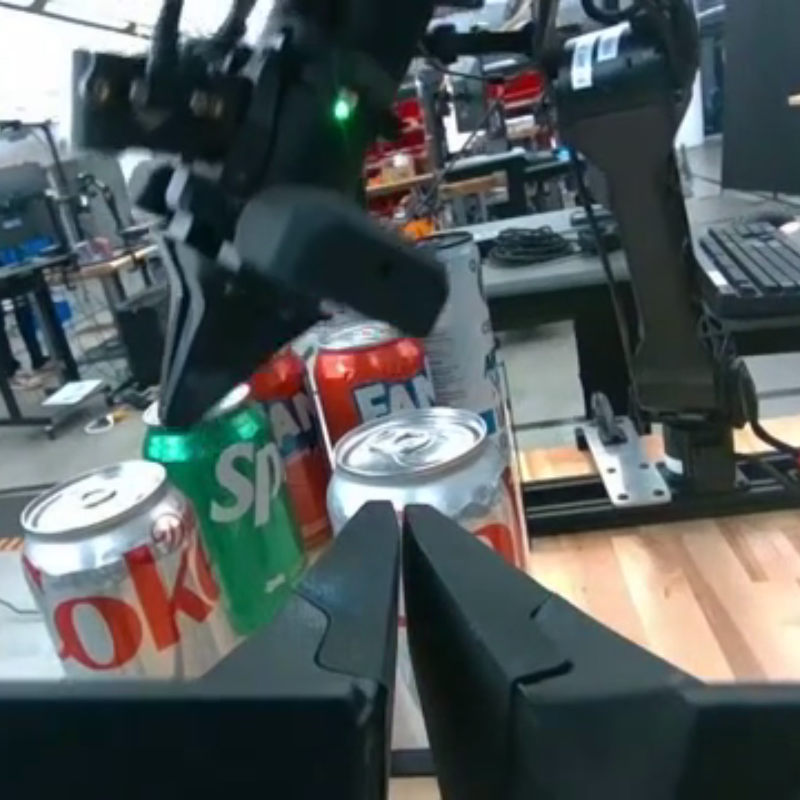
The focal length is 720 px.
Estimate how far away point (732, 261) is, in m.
1.004
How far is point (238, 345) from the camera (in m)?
0.272
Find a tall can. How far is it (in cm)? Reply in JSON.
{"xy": [290, 418], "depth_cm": 40.9}
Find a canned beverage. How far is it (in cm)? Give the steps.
Location: (121, 581)
Edges: (40, 610), (206, 552)
Span in pixels = √((206 - 40)² + (610 - 552)²) = 176 px
Real span ≈ 6.0 cm
Depth = focal length × real span / span in pixels = 720 × 6.0 / 176 = 24.5 cm
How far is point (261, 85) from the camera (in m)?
0.240
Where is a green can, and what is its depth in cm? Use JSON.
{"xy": [221, 456], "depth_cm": 32.6}
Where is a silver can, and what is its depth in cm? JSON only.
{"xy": [463, 354], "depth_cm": 43.3}
